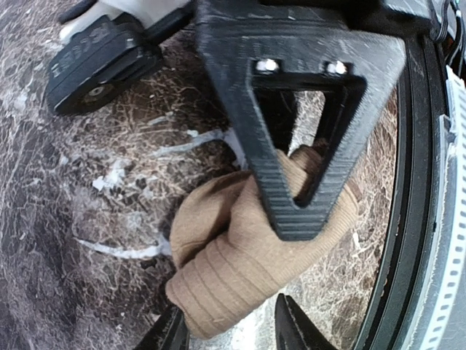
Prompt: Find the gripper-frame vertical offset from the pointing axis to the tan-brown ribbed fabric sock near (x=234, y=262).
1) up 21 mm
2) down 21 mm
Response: 1

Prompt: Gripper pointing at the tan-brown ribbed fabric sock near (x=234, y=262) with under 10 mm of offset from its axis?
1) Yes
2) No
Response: 2

